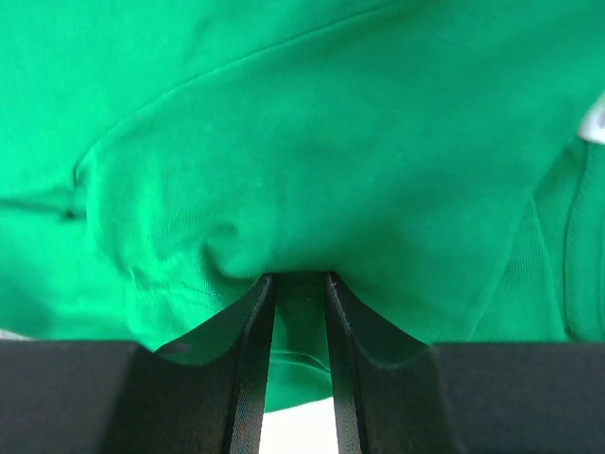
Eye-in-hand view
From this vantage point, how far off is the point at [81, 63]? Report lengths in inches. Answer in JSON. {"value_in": 5.6}
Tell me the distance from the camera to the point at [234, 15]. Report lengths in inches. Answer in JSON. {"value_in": 4.6}
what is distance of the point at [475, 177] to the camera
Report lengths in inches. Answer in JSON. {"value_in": 4.8}
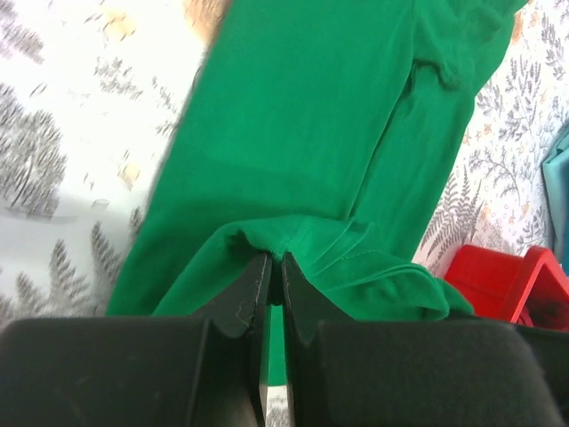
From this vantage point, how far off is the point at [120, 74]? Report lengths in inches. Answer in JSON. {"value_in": 6.2}
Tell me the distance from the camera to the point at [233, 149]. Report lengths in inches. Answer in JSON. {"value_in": 7.6}
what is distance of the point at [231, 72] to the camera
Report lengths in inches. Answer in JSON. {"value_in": 7.2}
